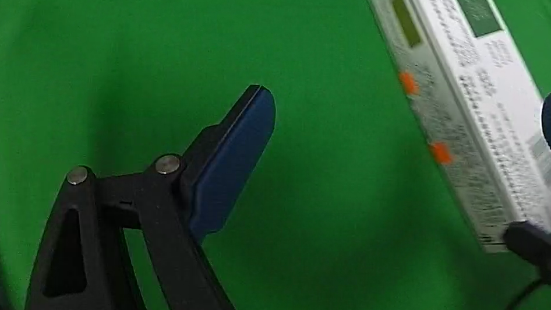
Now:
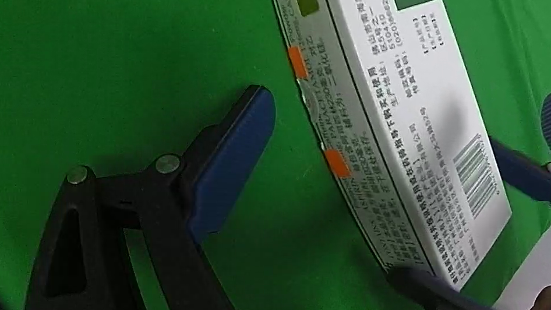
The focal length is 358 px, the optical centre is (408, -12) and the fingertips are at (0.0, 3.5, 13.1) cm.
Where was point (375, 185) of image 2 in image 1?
[467, 162]
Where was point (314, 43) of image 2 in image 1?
[421, 67]
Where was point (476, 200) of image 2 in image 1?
[546, 177]
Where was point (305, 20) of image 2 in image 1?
[413, 52]
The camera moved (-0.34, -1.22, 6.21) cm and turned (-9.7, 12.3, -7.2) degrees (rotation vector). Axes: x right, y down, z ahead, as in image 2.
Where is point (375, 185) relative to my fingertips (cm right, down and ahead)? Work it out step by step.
In image 1: (467, 162)
Lens distortion: noticeable, but triangulation still works here
With the camera's turn undone = (467, 162) rotated by (9.7, -12.3, 7.2) degrees = (371, 92)
Parallax in y = 92 − 185 = -93 px
Pixels from centre = 92 − (-12) = 104 px
Depth = (focal length × move down − pixels from centre × move ahead) / parallax = (358 × (-1.22) − 104 × 6.21) / (-93) = (-436.76 − 645.84) / (-93) = -1082.6 / (-93) = 11.6 cm
Right of the camera ≈ -1.2 cm
Down from the camera ≈ 7.2 cm
Offset = (right, down, depth) − fingertips = (-1.2, 7.2, 11.6) − (0.0, 3.5, 13.1) = (-1.2, 3.7, -1.5) cm
Between the fingers? no
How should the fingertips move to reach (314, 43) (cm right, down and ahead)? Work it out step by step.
In image 1: (421, 67)
Lens distortion: small
With the camera's turn undone = (421, 67) rotated by (9.7, -12.3, 7.2) degrees = (338, 2)
Parallax in y = 2 − 43 = -41 px
Pixels from centre = 2 − (-12) = 14 px
Depth = (focal length × move down − pixels from centre × move ahead) / parallax = (358 × (-1.22) − 14 × 6.21) / (-41) = (-436.76 − 86.94) / (-41) = -523.7 / (-41) = 12.8 cm
Right of the camera ≈ -3.5 cm
Down from the camera ≈ 2.1 cm
Offset = (right, down, depth) − fingertips = (-3.5, 2.1, 12.8) − (0.0, 3.5, 13.1) = (-3.5, -1.4, -0.3) cm
Between the fingers? maybe
